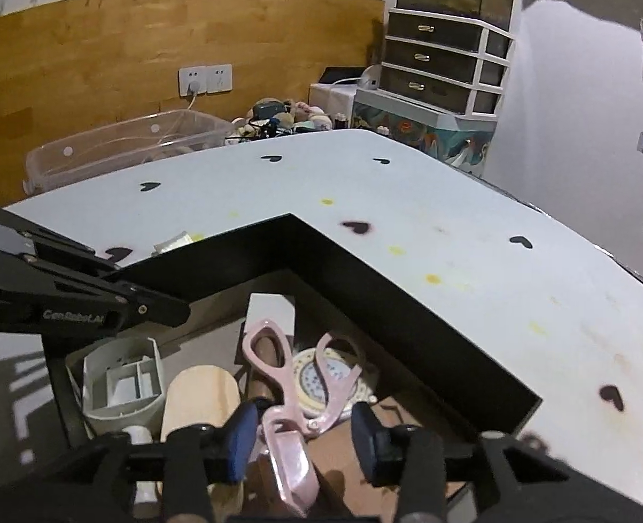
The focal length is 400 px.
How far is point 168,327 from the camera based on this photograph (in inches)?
9.72

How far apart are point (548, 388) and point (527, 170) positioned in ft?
3.370

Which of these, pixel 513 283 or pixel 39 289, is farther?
pixel 513 283

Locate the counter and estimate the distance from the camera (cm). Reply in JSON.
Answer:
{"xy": [513, 272], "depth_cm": 36.9}

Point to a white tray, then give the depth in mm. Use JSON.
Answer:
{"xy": [123, 379], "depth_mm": 213}

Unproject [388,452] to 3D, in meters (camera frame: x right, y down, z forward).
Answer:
(0.016, 0.045, 0.086)

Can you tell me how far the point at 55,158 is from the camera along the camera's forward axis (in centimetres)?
67.7

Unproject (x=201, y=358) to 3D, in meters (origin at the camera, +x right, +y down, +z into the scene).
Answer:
(-0.078, 0.062, 0.243)

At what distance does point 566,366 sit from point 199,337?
0.281 meters

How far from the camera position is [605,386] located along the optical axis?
24.7 centimetres

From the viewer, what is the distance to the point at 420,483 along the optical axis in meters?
0.065

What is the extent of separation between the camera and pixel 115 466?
0.066 metres

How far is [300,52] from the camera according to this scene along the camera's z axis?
1.210 metres

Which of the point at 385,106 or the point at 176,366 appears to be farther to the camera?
the point at 385,106

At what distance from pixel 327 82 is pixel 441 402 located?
4.260 ft

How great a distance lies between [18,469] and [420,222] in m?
0.427

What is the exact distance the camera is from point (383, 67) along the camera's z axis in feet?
3.714

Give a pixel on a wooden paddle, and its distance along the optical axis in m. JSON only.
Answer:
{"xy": [203, 395], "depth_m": 0.190}

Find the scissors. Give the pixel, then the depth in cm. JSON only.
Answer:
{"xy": [287, 378], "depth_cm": 21.0}

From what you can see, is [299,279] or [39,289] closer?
[39,289]

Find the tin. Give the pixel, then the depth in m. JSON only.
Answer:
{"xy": [326, 379], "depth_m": 0.216}

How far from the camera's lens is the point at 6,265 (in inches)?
5.14
